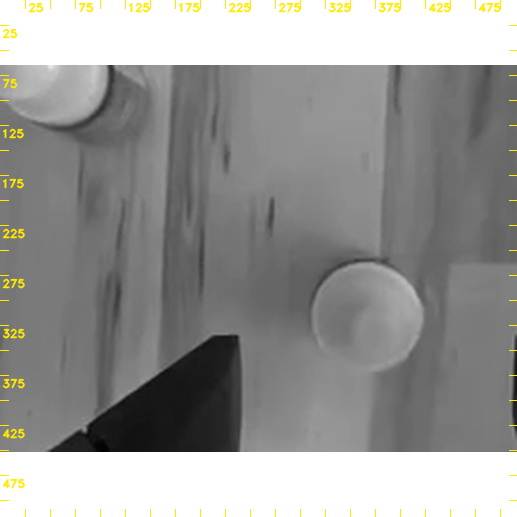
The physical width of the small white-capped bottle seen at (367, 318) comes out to 17 mm.
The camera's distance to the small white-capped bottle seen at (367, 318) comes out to 110 mm.
